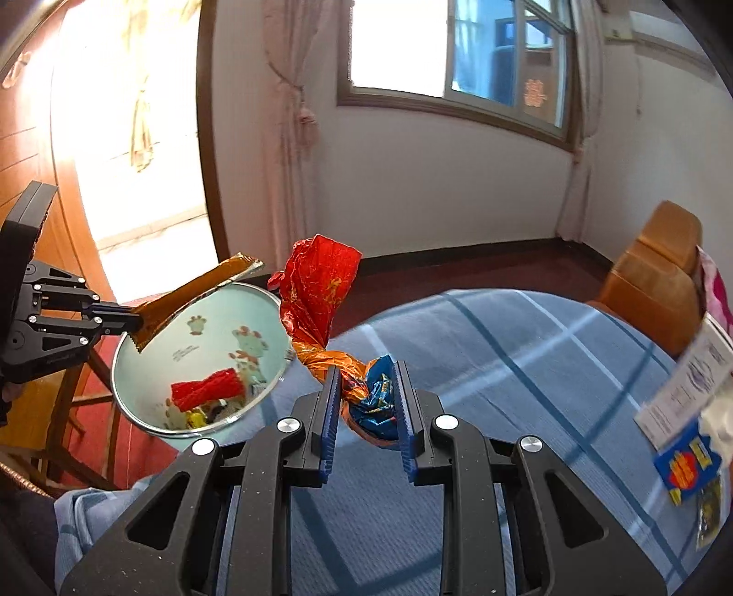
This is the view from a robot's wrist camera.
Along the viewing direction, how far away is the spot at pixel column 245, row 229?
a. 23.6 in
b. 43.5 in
b. 43.5 in
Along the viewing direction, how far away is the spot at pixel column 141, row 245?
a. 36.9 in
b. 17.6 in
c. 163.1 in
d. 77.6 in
d. 77.6 in
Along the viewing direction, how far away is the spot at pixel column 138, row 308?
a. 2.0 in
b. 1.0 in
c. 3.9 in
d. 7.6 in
d. 7.6 in
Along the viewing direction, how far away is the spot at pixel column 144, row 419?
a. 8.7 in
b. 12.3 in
a. 8.7 in
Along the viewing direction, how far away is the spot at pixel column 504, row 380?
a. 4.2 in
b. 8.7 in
b. 8.7 in
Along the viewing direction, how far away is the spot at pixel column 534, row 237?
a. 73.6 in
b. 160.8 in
a. 73.6 in
